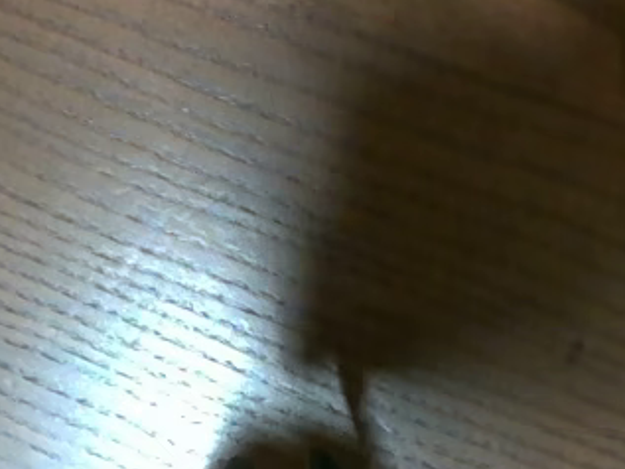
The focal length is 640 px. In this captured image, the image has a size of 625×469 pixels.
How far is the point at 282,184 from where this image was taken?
0.107 m

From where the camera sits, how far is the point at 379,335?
11.1 centimetres

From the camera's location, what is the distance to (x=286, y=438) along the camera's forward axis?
0.116m

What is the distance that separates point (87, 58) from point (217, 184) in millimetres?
30

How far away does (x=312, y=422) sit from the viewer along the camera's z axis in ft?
0.378

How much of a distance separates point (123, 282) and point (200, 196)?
22 mm

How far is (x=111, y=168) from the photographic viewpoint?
109mm

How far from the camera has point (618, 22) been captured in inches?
3.91

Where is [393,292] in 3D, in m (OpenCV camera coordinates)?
(0.013, 0.010, 0.110)

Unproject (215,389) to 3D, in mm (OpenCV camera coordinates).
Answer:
(-18, 29, 115)

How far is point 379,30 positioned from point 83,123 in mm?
51

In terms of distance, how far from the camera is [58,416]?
119 millimetres

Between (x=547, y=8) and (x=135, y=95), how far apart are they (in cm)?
6.5

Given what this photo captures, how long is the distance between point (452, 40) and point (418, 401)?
0.060 meters

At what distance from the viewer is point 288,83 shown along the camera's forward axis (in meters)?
0.104

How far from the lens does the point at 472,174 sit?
0.105 meters

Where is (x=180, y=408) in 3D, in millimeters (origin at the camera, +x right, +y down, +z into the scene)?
(-25, 33, 117)

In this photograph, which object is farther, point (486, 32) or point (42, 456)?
point (42, 456)

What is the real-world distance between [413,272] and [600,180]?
0.105 ft
